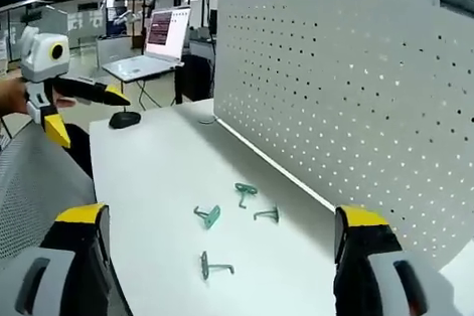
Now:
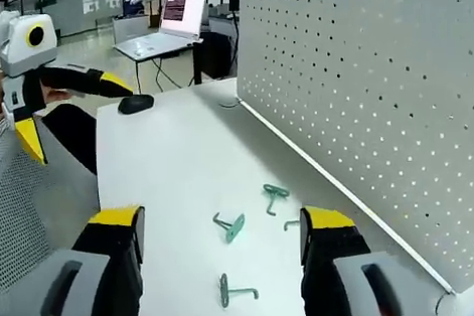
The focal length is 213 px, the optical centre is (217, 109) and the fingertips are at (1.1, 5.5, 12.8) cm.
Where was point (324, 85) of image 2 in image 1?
[294, 105]
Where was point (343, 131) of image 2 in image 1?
[311, 144]
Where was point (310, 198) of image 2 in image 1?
[278, 196]
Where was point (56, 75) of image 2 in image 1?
[67, 86]
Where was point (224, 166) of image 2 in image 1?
[202, 171]
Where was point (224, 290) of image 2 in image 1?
[205, 265]
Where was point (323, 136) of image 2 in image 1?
[295, 149]
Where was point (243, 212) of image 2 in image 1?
[218, 205]
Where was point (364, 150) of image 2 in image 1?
[330, 159]
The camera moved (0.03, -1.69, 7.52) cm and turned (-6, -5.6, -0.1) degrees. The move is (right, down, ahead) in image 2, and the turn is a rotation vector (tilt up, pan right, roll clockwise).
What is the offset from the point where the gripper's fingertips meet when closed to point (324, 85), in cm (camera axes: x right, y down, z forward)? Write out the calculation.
Match in image 1: (294, 105)
Lens distortion: too large to triangulate
Depth ≈ 31.0 cm
Right of the camera ≈ 17.1 cm
Down from the camera ≈ -3.9 cm
Offset = (right, down, depth) − fingertips = (17.1, -3.9, 31.0) − (1.1, 5.5, 12.8) = (16.0, -9.4, 18.2) cm
Between the fingers? no
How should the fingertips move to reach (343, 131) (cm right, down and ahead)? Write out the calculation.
Match in image 1: (311, 144)
Lens distortion: too large to triangulate
Depth ≈ 29.1 cm
Right of the camera ≈ 19.6 cm
Down from the camera ≈ 3.5 cm
Offset = (right, down, depth) − fingertips = (19.6, 3.5, 29.1) − (1.1, 5.5, 12.8) = (18.5, -2.0, 16.3) cm
Between the fingers? no
